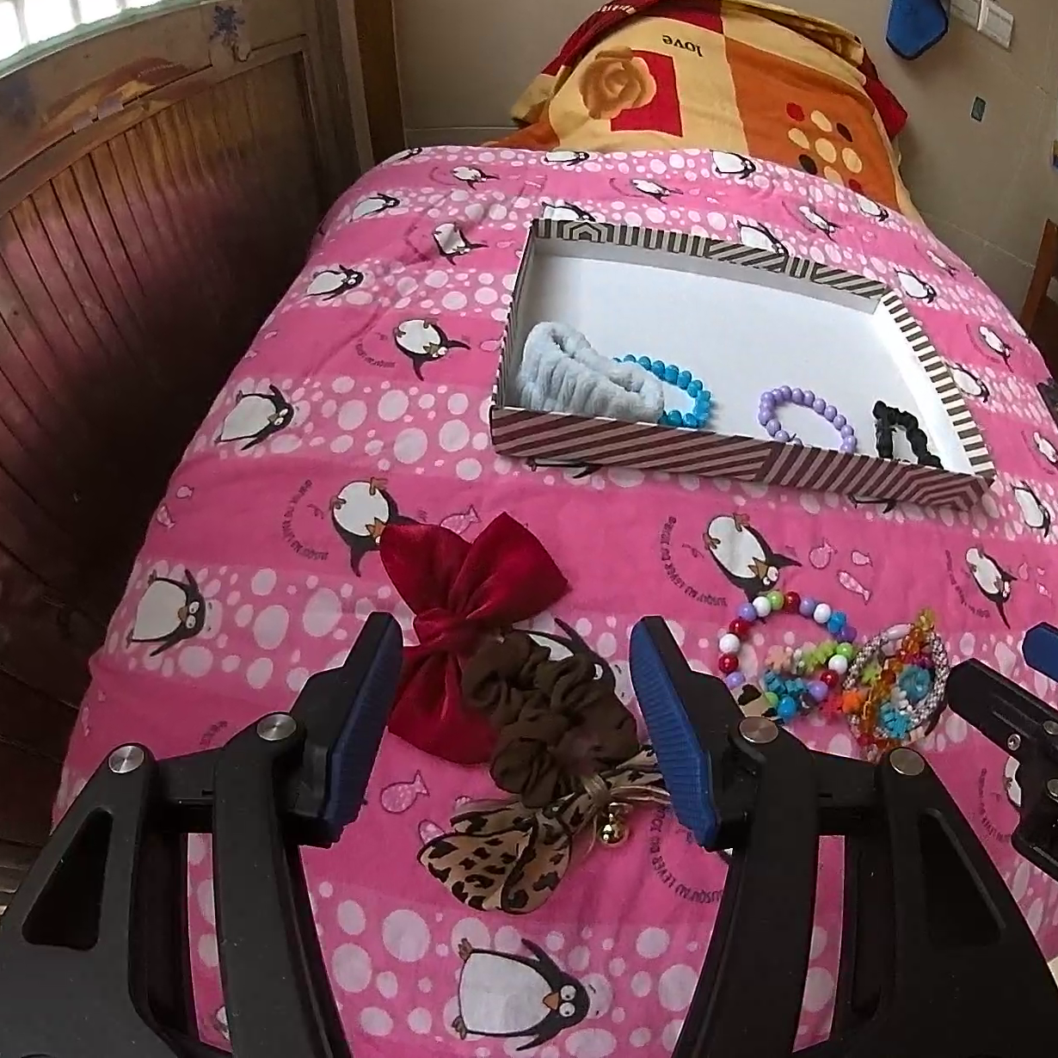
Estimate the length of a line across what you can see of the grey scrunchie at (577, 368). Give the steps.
Physical size ≈ 7.3 cm
Edges: (518, 363), (658, 379)
Size in pixels = √((658 − 518)² + (379 − 363)²) = 141 px
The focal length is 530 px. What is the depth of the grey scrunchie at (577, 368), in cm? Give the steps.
Distance = focal length × physical size ÷ size in pixels = 530 × 7.3 ÷ 141 = 27.4 cm
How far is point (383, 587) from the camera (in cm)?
23.3
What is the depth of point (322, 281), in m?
0.37
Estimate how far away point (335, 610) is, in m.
0.23
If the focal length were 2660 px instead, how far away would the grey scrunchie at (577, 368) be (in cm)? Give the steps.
Distance = focal length × physical size ÷ size in pixels = 2660 × 7.3 ÷ 141 = 137.7 cm
